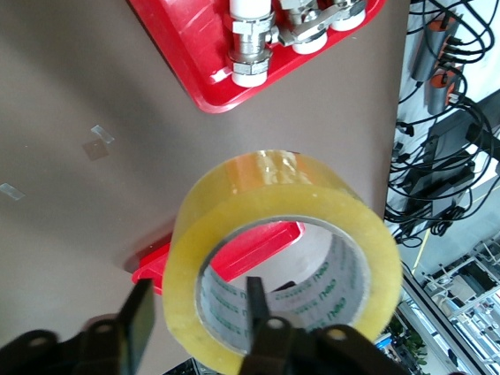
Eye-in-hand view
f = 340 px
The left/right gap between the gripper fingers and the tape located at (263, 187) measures 0.028 m to the right.
